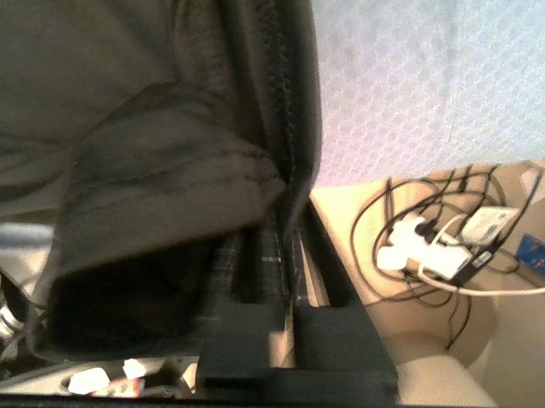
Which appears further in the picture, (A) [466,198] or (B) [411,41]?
(A) [466,198]

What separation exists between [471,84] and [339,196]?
0.66 metres

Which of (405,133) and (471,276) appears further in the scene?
(471,276)

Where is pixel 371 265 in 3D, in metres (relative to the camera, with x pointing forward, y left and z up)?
(0.901, -0.236, -0.149)

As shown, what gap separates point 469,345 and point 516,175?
0.50 m

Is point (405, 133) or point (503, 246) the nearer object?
point (405, 133)

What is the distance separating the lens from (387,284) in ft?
3.05

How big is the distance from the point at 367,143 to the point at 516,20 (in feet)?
0.24

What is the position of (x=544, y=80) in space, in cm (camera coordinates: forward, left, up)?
(17.6, -12.3, 5.7)

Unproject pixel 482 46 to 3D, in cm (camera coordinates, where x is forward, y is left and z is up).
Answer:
(15.6, -8.6, 6.5)

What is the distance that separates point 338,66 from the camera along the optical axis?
0.15m

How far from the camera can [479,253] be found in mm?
925

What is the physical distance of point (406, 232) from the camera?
84.9 cm

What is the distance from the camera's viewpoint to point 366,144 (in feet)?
0.59

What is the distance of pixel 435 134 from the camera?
0.599 feet

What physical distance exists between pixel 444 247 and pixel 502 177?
0.22 metres

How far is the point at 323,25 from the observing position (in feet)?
0.45

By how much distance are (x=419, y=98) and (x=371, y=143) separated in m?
0.03

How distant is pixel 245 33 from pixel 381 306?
0.93 metres

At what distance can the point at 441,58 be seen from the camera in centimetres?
15.4

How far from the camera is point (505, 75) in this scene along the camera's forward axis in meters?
0.17
